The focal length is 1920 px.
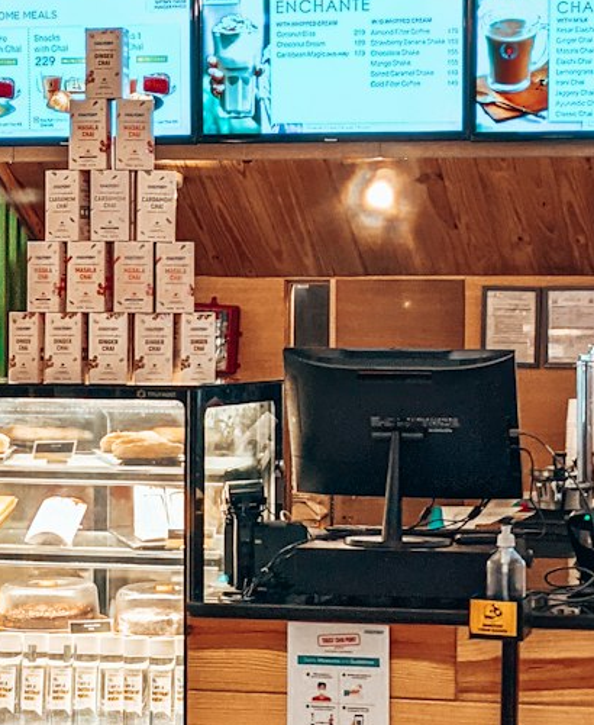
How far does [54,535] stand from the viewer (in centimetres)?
494

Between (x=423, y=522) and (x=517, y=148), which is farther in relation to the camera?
(x=517, y=148)

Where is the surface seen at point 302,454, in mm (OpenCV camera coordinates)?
(13, 235, 4910)

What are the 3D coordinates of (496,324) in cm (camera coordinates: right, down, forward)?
(79, -15, 766)

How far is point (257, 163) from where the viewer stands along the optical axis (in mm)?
7232

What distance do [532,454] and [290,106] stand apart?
1.68 meters

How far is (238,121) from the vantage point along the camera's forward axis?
22.4 feet

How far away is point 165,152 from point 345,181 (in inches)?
29.6

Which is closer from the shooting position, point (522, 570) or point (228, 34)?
point (522, 570)

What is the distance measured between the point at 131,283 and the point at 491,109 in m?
1.99

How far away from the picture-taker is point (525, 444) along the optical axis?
7782 millimetres

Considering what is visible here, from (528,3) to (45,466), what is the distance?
2.70 metres

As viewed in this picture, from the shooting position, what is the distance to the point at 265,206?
749cm

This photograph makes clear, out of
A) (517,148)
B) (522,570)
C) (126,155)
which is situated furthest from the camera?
(517,148)

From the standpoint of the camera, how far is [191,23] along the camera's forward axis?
6.81 m

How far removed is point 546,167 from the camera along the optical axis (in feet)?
23.0

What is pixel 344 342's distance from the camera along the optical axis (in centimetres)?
778

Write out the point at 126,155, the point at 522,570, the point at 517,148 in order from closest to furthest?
the point at 522,570 → the point at 126,155 → the point at 517,148

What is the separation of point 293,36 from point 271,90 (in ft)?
0.66

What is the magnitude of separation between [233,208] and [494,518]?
1.78m

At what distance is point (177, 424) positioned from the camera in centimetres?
484

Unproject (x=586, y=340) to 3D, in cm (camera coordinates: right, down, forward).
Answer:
(113, -9, 757)

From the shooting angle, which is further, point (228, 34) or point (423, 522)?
point (228, 34)
